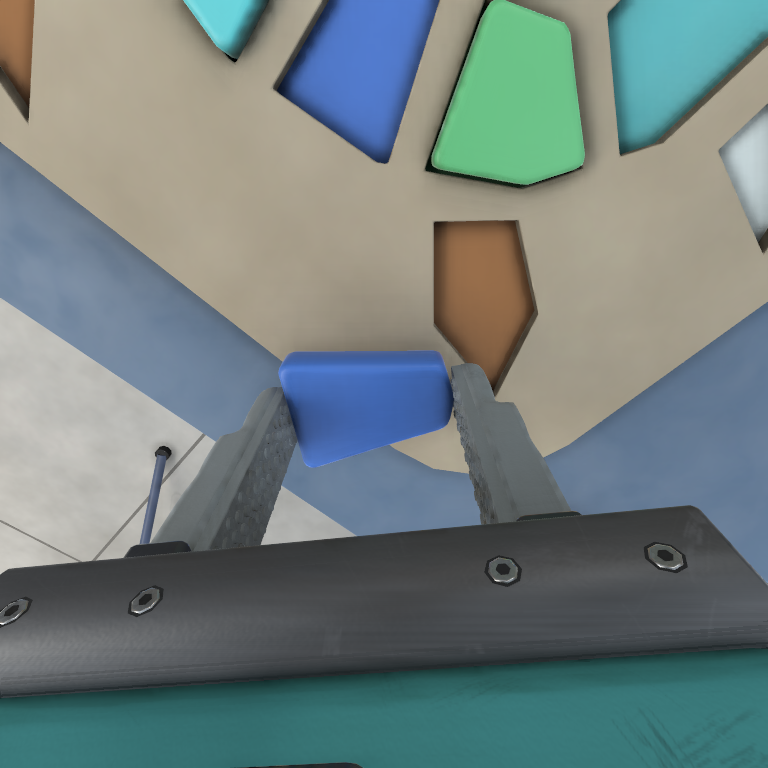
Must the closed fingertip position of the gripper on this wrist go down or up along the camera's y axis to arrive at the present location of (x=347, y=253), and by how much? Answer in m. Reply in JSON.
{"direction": "up", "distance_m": 0.058}

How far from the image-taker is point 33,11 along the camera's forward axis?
0.461ft

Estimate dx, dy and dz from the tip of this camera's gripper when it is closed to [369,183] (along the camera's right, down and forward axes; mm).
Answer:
(-1, -81, 5)

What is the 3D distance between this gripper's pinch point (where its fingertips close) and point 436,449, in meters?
0.072

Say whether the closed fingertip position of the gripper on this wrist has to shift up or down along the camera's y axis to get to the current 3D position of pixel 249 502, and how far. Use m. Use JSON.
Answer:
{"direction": "down", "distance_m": 0.024}

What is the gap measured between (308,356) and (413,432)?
4.5cm

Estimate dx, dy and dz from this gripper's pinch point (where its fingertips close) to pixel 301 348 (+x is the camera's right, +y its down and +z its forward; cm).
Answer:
(-3.3, -2.2, 3.6)

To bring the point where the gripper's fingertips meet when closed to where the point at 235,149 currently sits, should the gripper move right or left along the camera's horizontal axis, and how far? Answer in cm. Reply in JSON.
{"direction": "left", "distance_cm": 5.0}

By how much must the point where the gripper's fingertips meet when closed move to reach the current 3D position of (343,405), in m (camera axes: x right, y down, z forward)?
(-0.010, 0.002, -0.009)

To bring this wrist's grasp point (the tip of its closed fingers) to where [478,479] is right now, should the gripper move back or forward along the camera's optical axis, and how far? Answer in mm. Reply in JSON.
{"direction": "back", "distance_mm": 54}

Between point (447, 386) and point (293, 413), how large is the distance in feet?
0.176

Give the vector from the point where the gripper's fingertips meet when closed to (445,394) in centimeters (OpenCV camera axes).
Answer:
(2.5, -0.2, -1.2)

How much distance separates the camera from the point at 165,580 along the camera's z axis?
0.063 meters

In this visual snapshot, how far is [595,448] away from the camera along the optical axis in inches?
9.78

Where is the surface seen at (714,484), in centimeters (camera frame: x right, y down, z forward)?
(20.4, 6.2, 25.9)

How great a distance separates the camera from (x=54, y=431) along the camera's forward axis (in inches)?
50.42

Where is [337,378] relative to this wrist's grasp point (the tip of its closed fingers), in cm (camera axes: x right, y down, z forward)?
(-1.1, -0.8, -1.4)

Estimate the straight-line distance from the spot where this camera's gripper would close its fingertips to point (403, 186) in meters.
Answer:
0.081

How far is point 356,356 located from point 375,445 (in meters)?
0.033

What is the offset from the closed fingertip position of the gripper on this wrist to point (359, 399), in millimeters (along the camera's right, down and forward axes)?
(-4, 0, -11)
